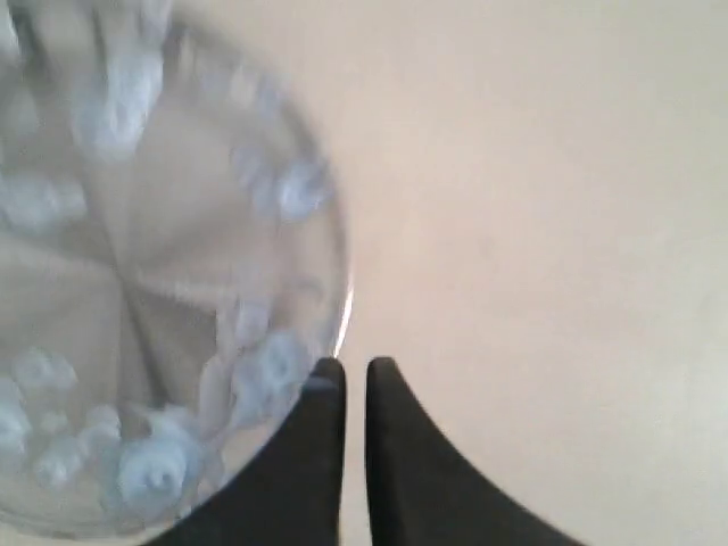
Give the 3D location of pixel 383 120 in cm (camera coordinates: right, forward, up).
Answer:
(1.0, 26.7, 6.2)

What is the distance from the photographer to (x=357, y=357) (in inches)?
10.98

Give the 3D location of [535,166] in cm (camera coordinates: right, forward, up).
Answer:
(9.0, 29.4, 4.4)

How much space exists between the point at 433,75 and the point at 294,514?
0.239 metres

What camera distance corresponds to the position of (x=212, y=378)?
0.852ft

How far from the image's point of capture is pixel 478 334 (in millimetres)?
296

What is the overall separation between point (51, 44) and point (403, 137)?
0.494 feet

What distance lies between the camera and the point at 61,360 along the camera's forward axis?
0.243 metres

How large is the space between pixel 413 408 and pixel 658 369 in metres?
0.290

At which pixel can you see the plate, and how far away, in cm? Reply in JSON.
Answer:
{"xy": [147, 284], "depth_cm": 24.9}

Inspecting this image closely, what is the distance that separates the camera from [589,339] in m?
0.316

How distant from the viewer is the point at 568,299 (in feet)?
1.015

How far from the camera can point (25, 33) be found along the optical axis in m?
0.210

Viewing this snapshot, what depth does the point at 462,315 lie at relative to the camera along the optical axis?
293 millimetres

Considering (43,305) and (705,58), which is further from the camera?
(705,58)

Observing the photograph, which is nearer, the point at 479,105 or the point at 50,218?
the point at 50,218

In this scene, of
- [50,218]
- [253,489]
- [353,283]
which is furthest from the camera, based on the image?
[353,283]
